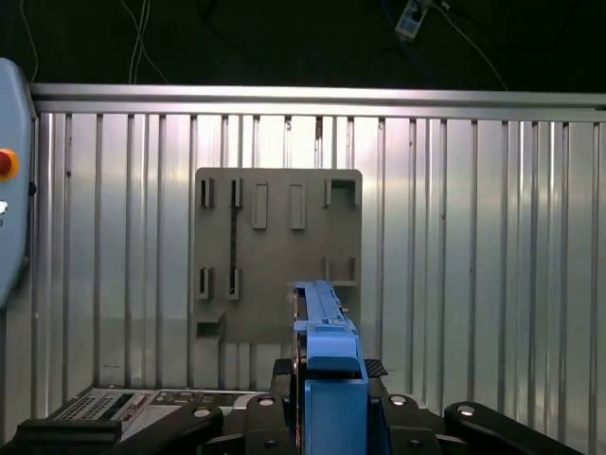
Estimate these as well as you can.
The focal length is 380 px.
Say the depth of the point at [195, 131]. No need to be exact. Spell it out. Four hundred eighty-two millimetres.
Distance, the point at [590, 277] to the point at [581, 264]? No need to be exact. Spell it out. Nineteen millimetres.
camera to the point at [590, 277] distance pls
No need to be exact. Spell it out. Four hundred eighty-one millimetres.
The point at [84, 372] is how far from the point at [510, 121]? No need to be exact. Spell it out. Six hundred thirty-five millimetres.
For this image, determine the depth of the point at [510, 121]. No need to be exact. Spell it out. Four hundred eighty-two millimetres.
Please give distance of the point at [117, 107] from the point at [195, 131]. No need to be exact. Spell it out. One hundred three millimetres.
